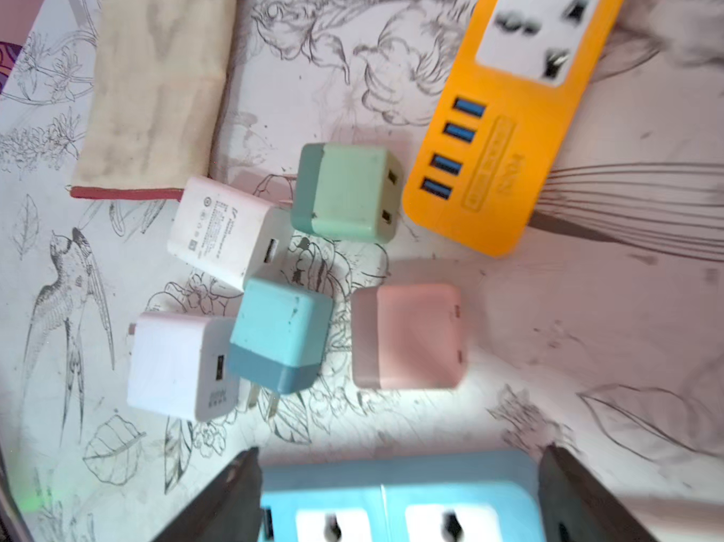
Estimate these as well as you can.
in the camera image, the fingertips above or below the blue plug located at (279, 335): below
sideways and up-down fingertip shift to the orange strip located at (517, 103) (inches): right by 1.7, up by 3.1
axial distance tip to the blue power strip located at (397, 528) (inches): 0.7
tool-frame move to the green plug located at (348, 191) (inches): left by 1.0, up by 1.7, forward by 3.9
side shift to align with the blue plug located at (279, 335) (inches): left by 2.3
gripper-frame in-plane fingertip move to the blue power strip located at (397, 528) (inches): left by 0.1, down by 2.2
